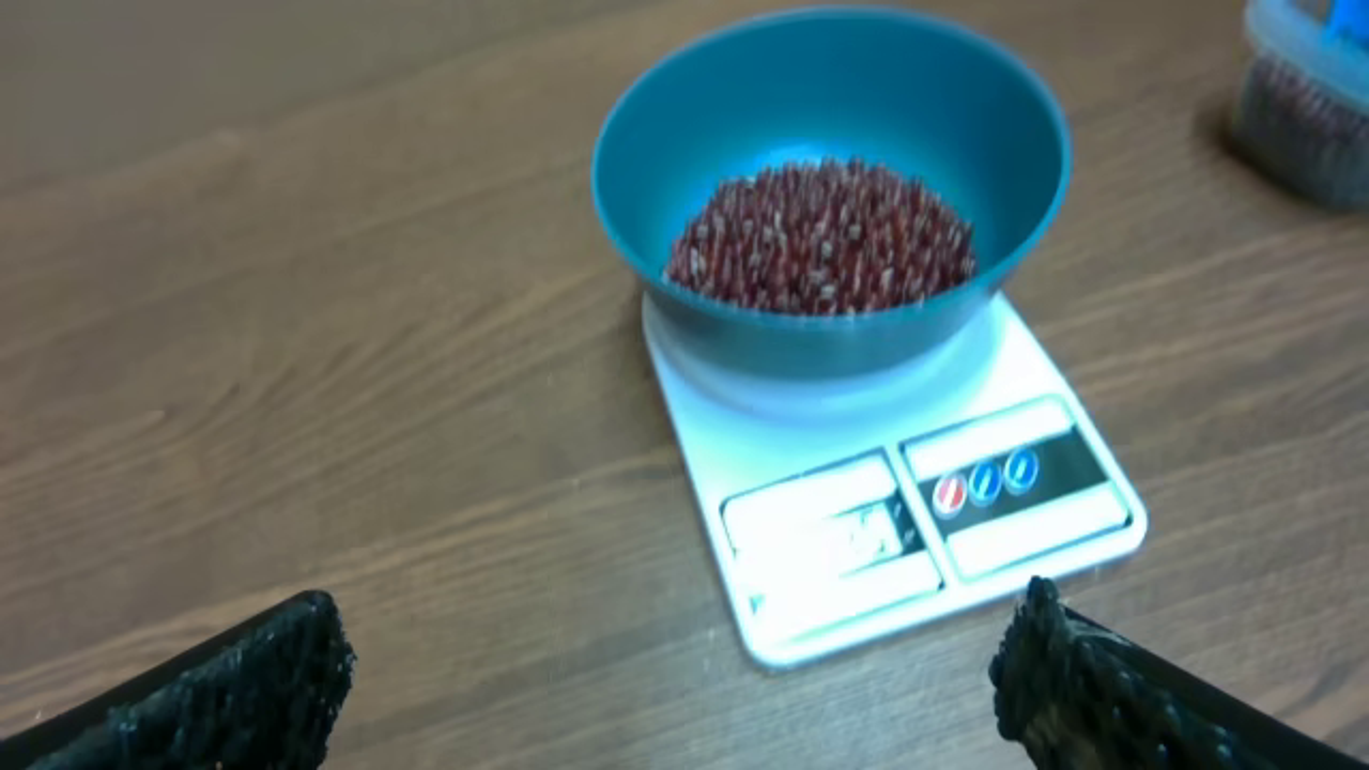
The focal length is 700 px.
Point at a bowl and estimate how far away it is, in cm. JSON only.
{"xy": [871, 84], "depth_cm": 30.6}
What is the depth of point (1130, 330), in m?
0.309
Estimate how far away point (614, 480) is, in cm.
30.4
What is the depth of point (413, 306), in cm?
38.0
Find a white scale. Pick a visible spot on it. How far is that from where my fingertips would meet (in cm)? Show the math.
Where the fingertips would meet: at (679, 632), depth ≈ 9.5 cm
White scale: at (910, 484), depth ≈ 26.3 cm
Ahead = object depth - fingertip depth = 26.3 - 9.5 = 16.8 cm
Right of the fingertips ≈ 8.6 cm
Down from the fingertips ≈ 0.3 cm
Distance = √(ahead² + right² + down²) = √(16.8² + 8.6² + 0.3²) = 18.9 cm
